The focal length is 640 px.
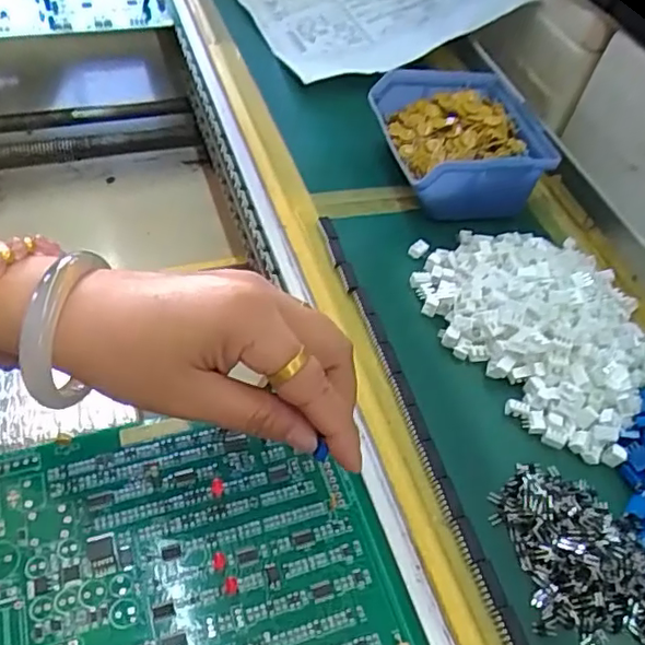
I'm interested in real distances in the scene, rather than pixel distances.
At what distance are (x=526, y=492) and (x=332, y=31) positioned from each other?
15.18 inches

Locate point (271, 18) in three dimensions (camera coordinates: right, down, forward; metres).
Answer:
(-0.042, -0.254, 0.535)

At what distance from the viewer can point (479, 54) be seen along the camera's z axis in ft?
1.640

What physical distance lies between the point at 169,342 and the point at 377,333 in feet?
0.451

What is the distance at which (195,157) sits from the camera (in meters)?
0.589

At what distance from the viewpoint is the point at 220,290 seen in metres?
0.232

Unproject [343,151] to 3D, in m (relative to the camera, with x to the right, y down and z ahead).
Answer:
(0.015, -0.124, 0.466)

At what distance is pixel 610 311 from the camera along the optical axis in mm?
361

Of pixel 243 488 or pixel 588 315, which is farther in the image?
pixel 588 315

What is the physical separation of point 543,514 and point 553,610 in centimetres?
3.9

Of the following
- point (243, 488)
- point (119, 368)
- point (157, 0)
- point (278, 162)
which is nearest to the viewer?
point (119, 368)

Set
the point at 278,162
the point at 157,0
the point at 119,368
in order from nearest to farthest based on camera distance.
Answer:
the point at 119,368, the point at 278,162, the point at 157,0

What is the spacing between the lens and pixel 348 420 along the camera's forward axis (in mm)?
243

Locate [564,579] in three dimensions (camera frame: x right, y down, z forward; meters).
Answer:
(0.102, 0.108, 0.269)

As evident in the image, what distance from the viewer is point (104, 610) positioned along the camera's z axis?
10.27 inches

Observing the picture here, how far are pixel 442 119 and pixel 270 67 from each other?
0.558 feet

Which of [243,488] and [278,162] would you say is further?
[278,162]

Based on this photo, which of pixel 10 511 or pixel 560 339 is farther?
pixel 560 339

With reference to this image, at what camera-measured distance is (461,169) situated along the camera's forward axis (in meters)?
0.369

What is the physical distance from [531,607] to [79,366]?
207 mm

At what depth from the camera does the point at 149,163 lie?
1.909ft

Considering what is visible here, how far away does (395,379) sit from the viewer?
32.3cm

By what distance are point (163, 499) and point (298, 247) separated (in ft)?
0.529
